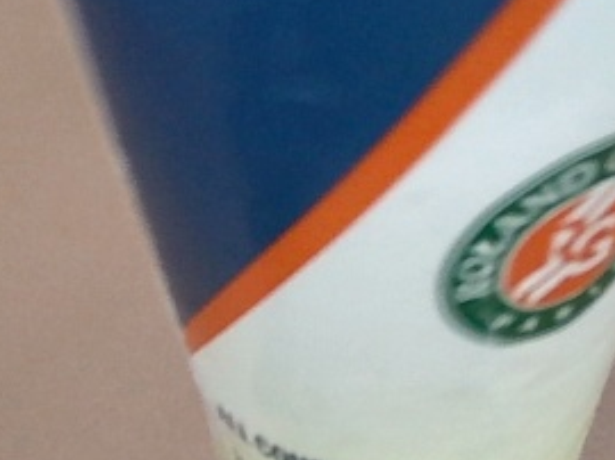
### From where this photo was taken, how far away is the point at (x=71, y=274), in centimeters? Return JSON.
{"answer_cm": 24.2}

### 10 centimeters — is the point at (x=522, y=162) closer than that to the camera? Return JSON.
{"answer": true}

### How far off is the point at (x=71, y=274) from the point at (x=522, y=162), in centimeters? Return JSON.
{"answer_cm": 17.8}

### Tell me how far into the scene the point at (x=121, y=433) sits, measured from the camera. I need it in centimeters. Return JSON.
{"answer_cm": 20.8}

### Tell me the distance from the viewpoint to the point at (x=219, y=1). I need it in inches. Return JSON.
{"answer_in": 2.9}

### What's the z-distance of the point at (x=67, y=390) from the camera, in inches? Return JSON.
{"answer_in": 8.5}

